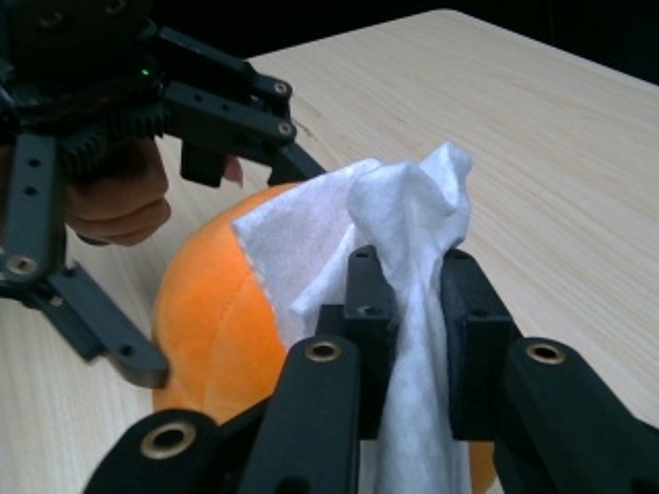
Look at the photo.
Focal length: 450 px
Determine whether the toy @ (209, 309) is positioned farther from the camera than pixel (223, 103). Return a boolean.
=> False
